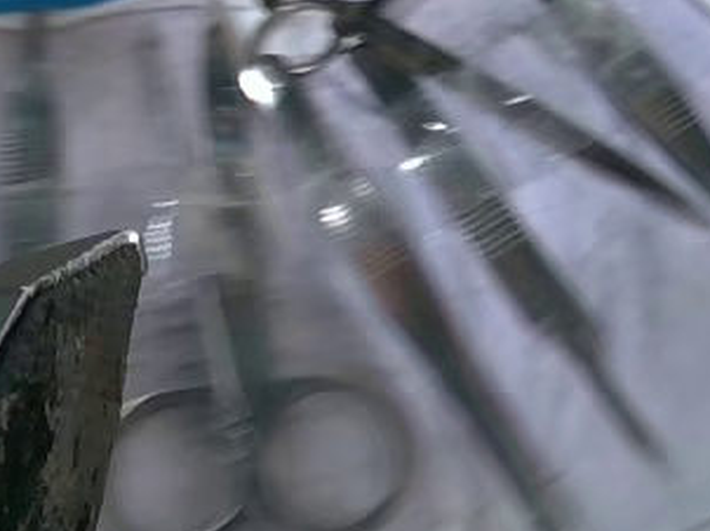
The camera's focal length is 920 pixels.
i need the depth for the point at (598, 165)
Answer:
16.4 centimeters
Is it the case that the point at (699, 45) is closer to the camera than the point at (158, 503)?
Answer:
No
Pick the farther one: the point at (579, 15) or the point at (48, 529).
Answer:
The point at (579, 15)
Give me the difference in range between the point at (396, 226) and the point at (708, 485), the first being farther.
Answer:
3.0 centimeters
What is the Euclidean distance between the point at (396, 226) and the point at (48, 529)?
Answer:
10.0 centimeters
What's the distance between the point at (708, 485) and the point at (579, 15)?
Answer:
9.4 centimeters
